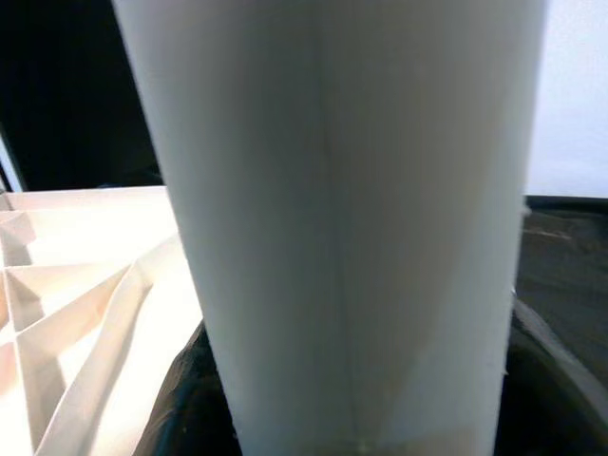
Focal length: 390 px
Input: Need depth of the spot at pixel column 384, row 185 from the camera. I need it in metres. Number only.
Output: 0.046
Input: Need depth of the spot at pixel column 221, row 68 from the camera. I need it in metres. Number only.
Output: 0.043
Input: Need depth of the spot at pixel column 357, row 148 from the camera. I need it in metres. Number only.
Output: 0.044
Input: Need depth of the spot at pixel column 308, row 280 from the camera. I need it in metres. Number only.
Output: 0.051
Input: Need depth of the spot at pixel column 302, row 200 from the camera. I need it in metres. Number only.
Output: 0.047
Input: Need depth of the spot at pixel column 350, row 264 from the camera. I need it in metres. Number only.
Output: 0.049
